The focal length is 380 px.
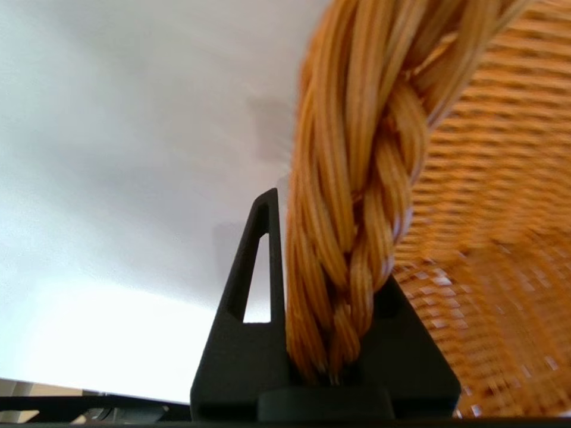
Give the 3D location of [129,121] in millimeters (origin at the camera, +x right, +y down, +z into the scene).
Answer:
(-57, -33, 137)

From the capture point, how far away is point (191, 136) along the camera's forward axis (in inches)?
5.83

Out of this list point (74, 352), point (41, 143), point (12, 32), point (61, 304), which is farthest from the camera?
point (74, 352)

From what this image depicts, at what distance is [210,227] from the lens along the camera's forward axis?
0.179m

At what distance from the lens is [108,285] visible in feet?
0.596

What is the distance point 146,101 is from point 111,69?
15mm

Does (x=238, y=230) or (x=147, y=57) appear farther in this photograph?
(x=238, y=230)

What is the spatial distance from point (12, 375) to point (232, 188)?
0.162 meters

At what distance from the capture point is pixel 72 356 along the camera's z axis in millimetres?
206

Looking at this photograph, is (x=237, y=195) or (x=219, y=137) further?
(x=237, y=195)

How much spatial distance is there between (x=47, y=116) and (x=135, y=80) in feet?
0.106

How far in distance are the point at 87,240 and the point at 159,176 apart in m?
0.044

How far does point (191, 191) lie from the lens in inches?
6.42

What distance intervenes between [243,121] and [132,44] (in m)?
0.047

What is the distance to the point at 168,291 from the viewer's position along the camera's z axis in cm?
19.7

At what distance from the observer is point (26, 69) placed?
4.61 inches

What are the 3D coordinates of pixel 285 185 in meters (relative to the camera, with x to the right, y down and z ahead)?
(0.000, -0.013, 0.177)

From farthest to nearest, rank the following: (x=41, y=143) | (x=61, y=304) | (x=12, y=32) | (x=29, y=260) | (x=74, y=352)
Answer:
1. (x=74, y=352)
2. (x=61, y=304)
3. (x=29, y=260)
4. (x=41, y=143)
5. (x=12, y=32)

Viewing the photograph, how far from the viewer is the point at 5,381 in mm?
202

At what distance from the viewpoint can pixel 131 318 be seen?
0.201m

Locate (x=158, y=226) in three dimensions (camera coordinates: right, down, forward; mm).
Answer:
(-57, 6, 170)

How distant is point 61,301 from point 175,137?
102mm

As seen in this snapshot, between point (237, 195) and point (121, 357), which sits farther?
point (121, 357)
